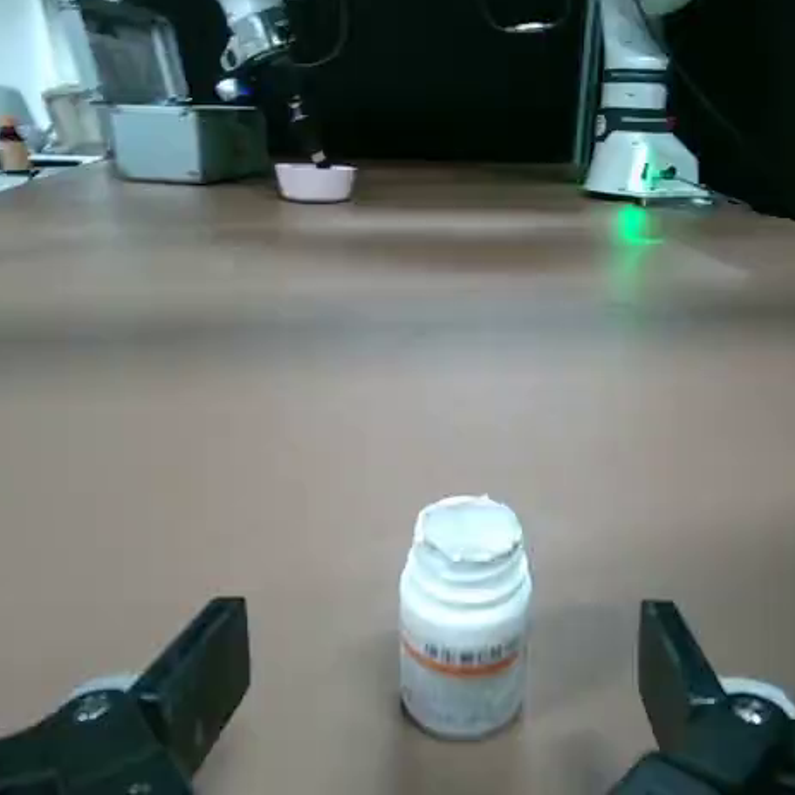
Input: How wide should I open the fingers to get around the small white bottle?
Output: The small white bottle: about 3 cm.
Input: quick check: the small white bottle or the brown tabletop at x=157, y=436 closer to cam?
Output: The small white bottle is the nearer one.
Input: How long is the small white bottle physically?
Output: About 6 cm, I think.
